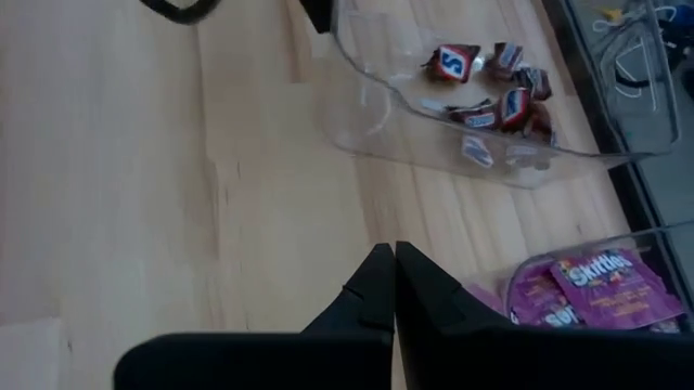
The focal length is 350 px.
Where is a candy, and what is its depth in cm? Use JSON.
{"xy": [449, 65], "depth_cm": 32.0}
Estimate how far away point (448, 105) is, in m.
0.334
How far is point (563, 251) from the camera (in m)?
0.319
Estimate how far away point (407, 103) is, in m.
0.323
